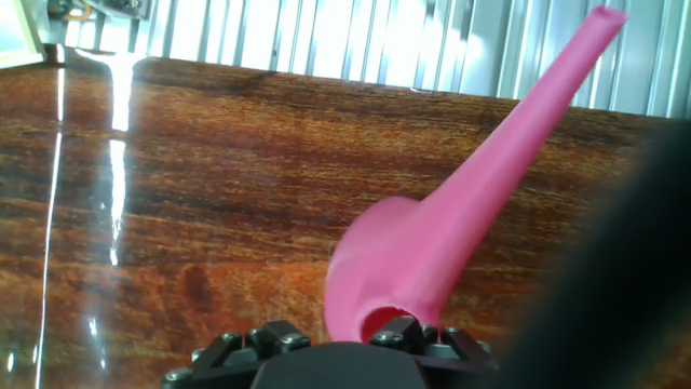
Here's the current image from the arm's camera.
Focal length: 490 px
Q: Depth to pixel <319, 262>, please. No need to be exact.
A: approximately 53 cm
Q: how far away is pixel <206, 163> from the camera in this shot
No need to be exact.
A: approximately 54 cm
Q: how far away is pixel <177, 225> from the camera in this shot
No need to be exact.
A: approximately 54 cm
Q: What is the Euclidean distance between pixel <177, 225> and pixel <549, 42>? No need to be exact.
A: approximately 45 cm
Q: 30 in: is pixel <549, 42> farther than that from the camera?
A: nope
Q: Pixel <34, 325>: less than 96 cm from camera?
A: yep
